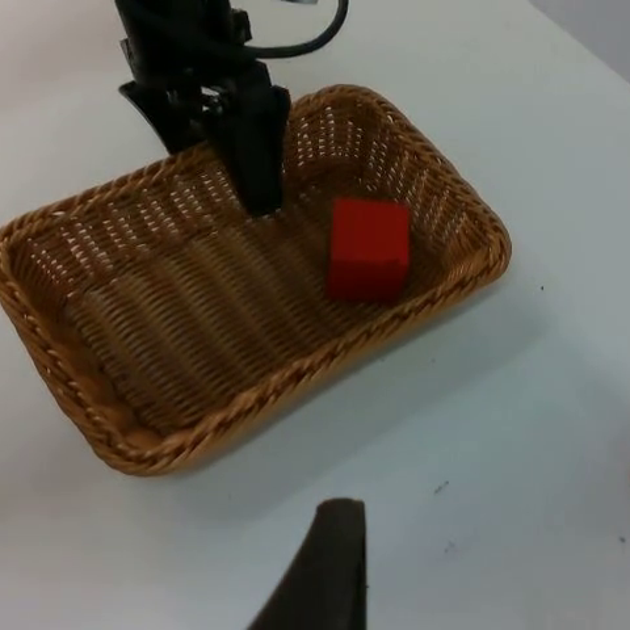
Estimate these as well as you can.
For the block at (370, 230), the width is 5 cm.
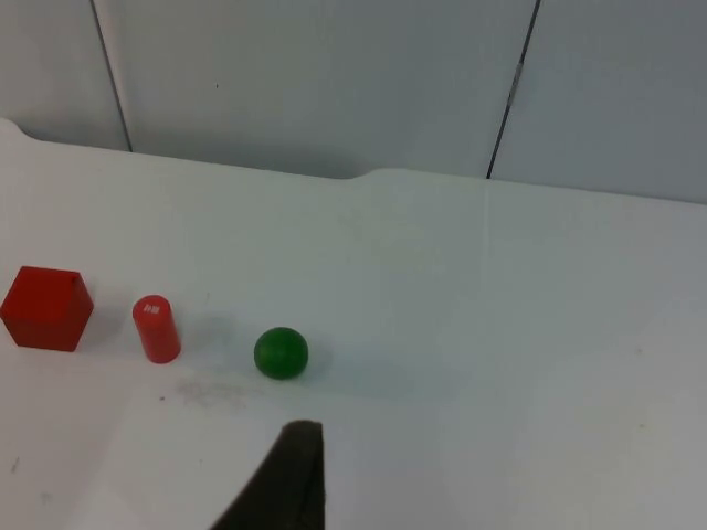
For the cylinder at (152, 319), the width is 3 cm.
